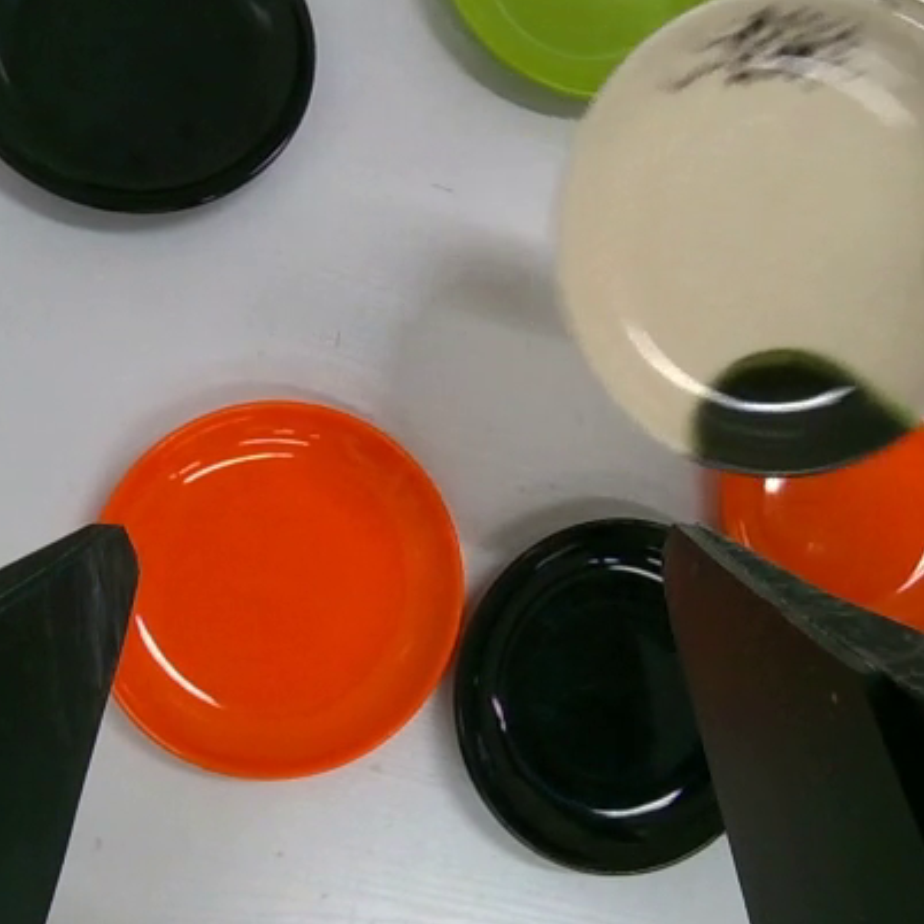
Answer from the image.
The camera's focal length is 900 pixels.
Q: Suppose a fan blew on the glossy black plate located at x=129, y=40 from the side that faces away from the centre of the picture. Which way would it get pushed, left or right?
A: right
Q: For the slowest grab of the glossy black plate located at x=129, y=40, should the gripper parked at the right or left edge of the picture be used?
A: right
